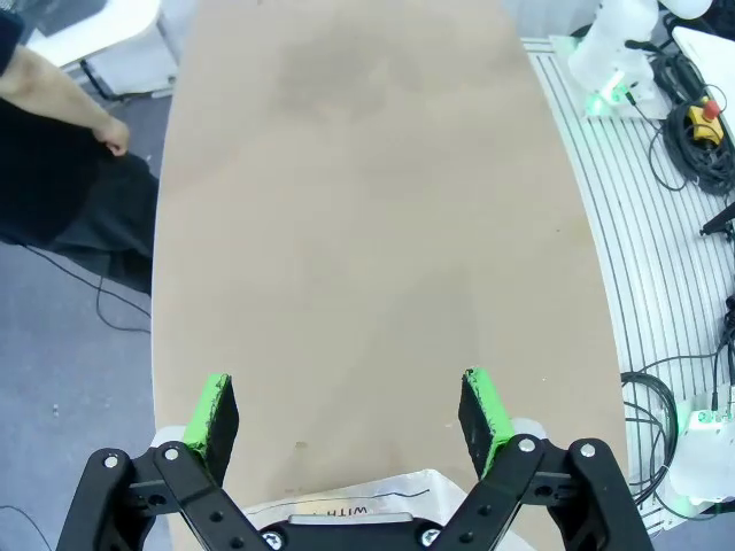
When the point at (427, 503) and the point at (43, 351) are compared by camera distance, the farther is the point at (43, 351).
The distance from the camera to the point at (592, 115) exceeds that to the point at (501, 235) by 0.224 metres.
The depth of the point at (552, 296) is 0.491 metres.
